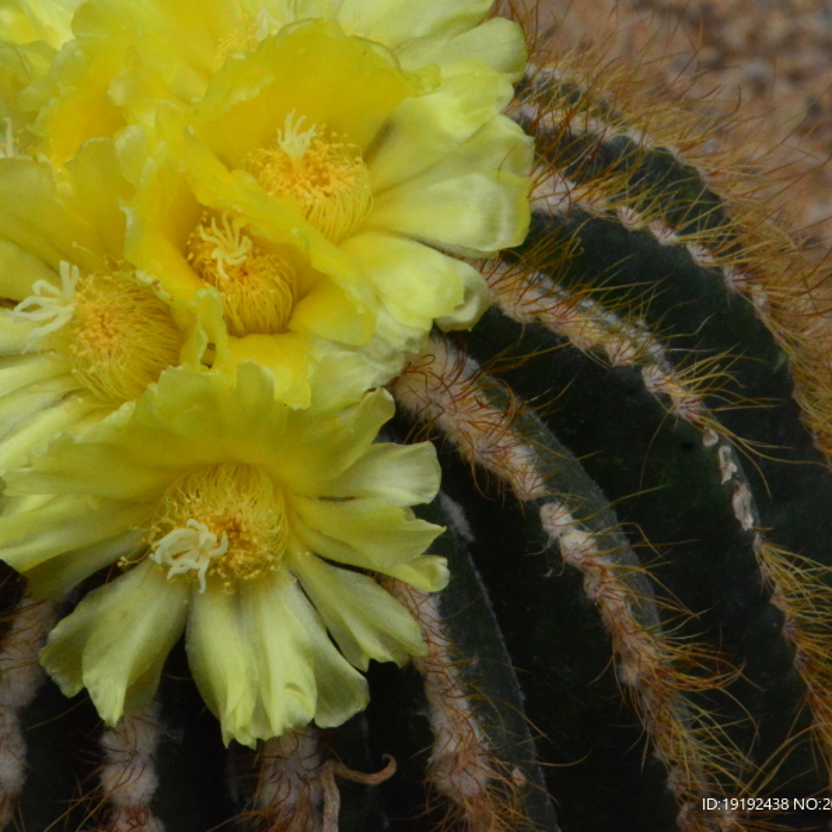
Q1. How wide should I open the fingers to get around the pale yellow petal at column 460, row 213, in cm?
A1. It measures about 0.9 cm.

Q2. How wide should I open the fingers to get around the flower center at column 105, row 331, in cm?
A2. It measures about 1.8 cm.

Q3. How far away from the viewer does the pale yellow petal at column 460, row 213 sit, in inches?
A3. Around 8.4 in.

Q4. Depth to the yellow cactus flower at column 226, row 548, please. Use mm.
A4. The depth is 201 mm.

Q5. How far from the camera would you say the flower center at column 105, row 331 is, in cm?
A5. About 20.6 cm from the camera.

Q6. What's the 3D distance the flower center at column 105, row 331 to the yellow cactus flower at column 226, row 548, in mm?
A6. Just about 29 mm.

